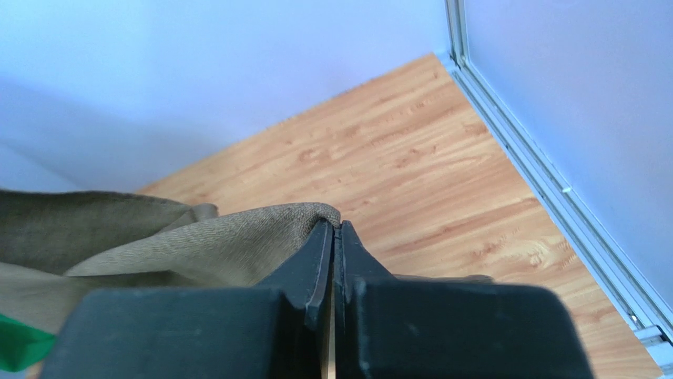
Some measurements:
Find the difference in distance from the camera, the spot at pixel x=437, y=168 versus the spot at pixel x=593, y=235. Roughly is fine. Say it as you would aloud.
thirteen centimetres
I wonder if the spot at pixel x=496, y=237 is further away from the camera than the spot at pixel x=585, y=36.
yes
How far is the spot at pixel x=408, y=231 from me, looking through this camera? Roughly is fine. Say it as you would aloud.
fifty-eight centimetres
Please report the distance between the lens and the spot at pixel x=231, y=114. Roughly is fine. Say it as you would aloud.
eighty-four centimetres
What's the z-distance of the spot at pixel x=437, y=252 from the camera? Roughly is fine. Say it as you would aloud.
fifty-five centimetres
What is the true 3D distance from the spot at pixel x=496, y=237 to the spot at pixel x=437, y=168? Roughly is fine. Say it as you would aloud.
seventeen centimetres
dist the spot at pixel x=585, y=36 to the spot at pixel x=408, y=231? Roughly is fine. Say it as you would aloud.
thirty-six centimetres
